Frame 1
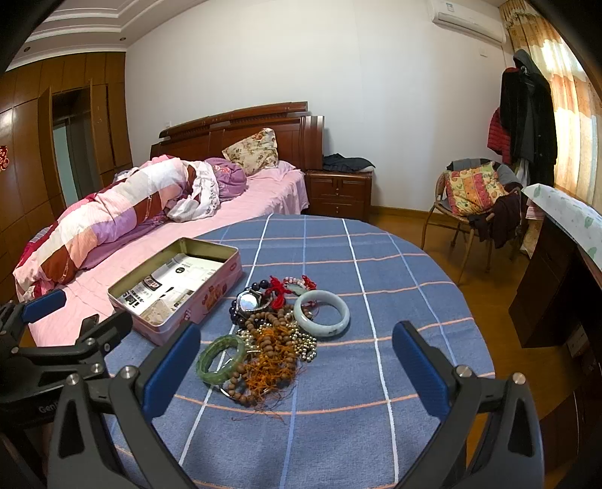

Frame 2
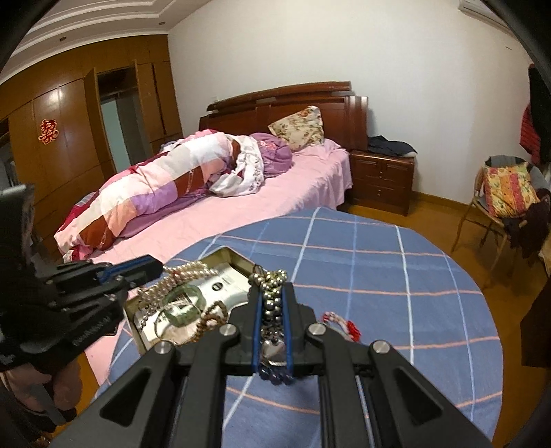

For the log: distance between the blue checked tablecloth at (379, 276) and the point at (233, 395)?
27 cm
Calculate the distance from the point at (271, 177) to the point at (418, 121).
144 cm
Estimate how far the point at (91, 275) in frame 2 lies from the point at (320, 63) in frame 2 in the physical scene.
219 cm
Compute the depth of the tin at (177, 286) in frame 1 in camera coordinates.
36 cm
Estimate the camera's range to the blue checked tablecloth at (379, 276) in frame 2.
29 cm
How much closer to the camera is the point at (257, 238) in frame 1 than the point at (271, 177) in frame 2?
70 cm
